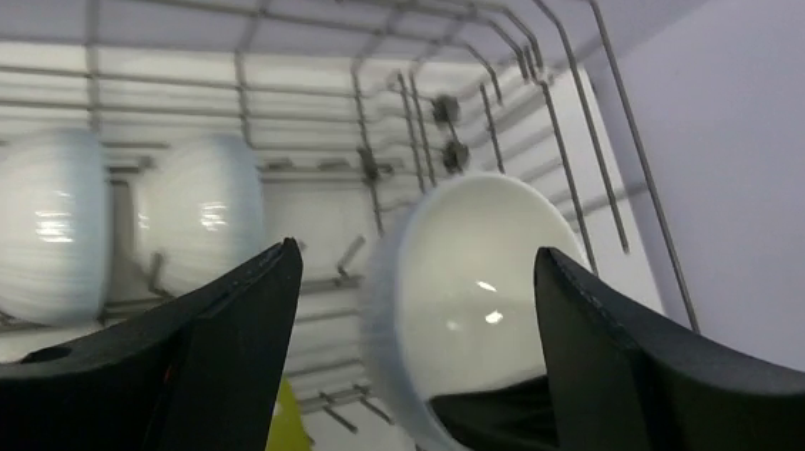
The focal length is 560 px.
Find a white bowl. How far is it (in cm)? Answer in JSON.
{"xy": [448, 295], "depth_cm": 25.3}
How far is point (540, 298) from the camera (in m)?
0.146
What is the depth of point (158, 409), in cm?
7.8
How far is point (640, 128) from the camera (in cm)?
78.1
